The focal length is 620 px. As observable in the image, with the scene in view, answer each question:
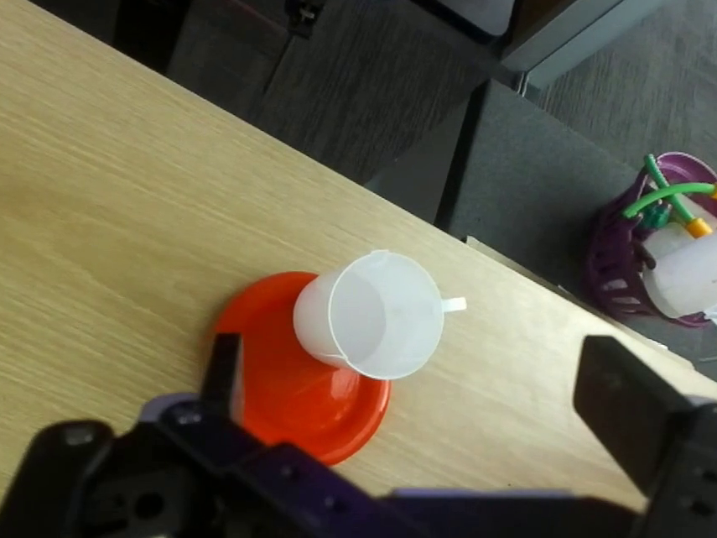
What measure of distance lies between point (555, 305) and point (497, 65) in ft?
4.575

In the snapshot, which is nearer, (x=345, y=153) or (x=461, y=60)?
(x=345, y=153)

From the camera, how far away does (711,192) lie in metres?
0.728

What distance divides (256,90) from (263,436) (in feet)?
3.794

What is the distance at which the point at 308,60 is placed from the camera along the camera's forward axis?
1499mm

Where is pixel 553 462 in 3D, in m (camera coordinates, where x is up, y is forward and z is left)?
(-0.157, 0.512, -0.157)

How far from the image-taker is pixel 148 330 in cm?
38.3

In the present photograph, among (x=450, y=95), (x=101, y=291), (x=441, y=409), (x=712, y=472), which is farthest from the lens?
(x=450, y=95)

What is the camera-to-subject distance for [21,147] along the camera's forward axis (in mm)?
373

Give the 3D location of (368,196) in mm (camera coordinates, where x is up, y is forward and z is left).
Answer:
(57, 495, -7)

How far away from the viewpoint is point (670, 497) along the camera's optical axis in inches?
3.60

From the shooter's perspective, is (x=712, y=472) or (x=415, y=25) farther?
(x=415, y=25)

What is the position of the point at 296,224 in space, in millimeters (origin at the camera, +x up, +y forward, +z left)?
(33, 455, 47)

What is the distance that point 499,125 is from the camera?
815 mm

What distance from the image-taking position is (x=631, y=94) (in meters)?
2.032

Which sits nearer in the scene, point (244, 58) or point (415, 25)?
point (244, 58)

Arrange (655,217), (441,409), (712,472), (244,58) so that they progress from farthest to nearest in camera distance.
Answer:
(244,58)
(655,217)
(441,409)
(712,472)

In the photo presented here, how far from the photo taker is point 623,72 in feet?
6.697

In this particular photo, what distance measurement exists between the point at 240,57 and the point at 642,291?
3.416 ft

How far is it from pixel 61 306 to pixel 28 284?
0.90 inches

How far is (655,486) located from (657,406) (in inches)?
1.65

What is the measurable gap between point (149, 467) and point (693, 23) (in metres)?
2.652

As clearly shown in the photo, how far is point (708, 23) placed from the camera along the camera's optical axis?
2335 millimetres
